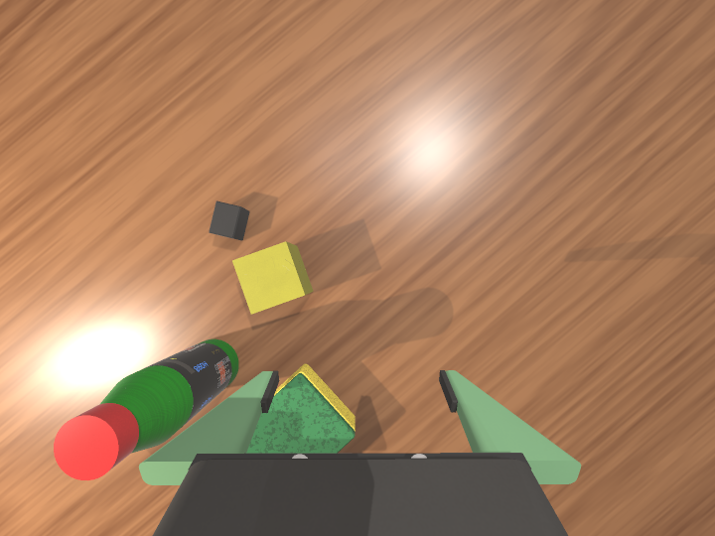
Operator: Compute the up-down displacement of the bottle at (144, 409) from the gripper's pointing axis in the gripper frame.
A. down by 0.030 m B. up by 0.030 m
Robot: A
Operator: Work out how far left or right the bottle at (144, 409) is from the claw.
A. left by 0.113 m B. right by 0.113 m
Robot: A
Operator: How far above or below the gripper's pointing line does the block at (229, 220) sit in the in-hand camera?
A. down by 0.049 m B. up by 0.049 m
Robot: B
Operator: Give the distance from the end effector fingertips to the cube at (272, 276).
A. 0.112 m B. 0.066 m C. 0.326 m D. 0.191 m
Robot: A
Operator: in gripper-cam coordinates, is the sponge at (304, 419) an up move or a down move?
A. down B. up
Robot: A
